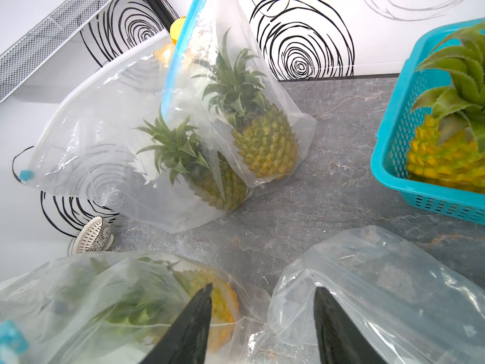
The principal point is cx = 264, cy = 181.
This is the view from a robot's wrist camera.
Where would the pineapple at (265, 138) be in the camera's coordinate system (x right, y forward, z up)? Give x, y, z in inches.
Answer: [0.2, 13.4, 2.6]
In the camera frame (x right, y forward, z up), what are the coordinates of the blue zip strip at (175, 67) if the origin is placed at the point where the gripper's fingertips meet? Use inches.
Answer: [-4.5, 6.8, 7.5]
